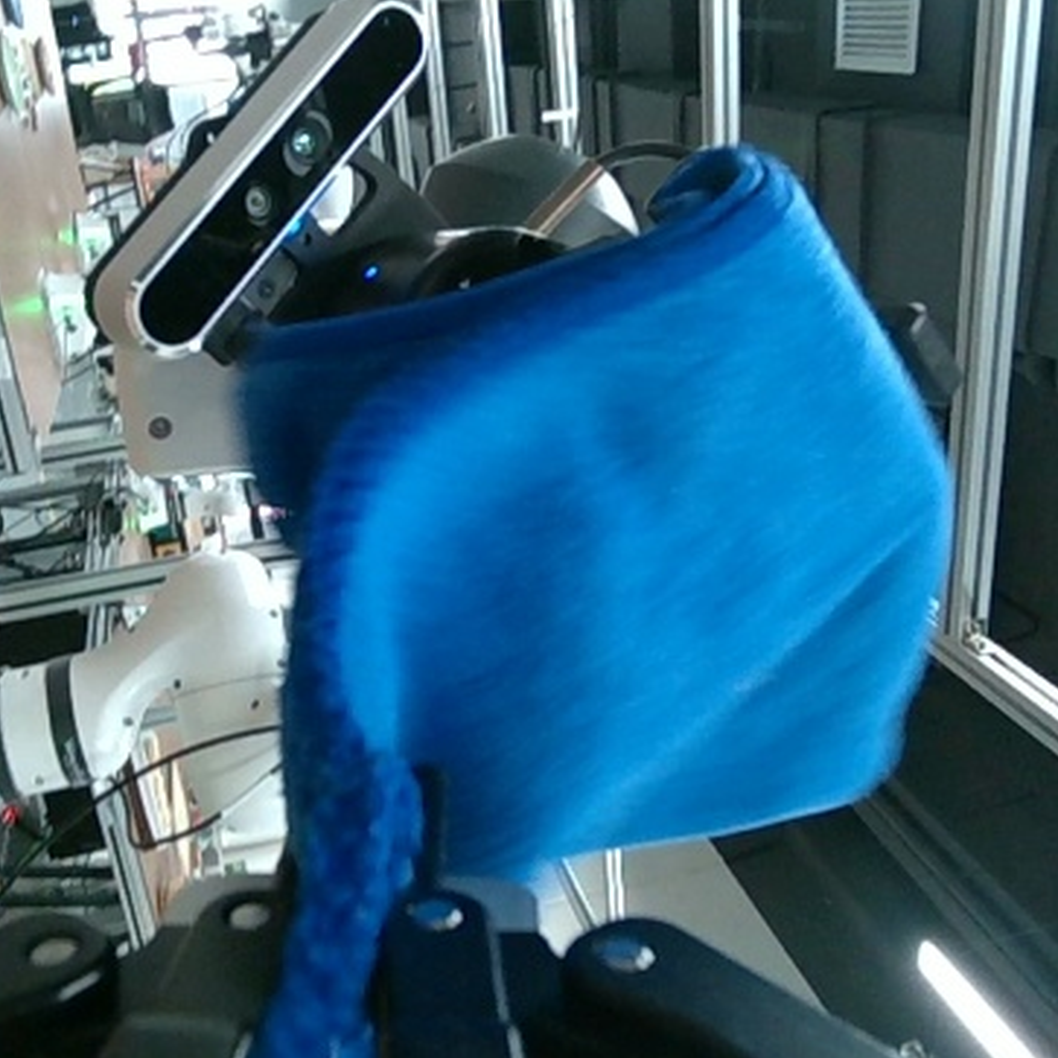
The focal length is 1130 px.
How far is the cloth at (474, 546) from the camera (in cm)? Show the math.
Physical size ≈ 8.9 cm
Edge pixels: (346, 320), (642, 842)
Size in pixels = √((642 - 346)² + (842 - 320)²) = 600 px
Distance = focal length × physical size / size in pixels = 1130 × 8.9 / 600 = 16.8 cm
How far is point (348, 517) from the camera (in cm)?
14.2
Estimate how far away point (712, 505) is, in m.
0.164
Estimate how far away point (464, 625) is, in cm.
15.0
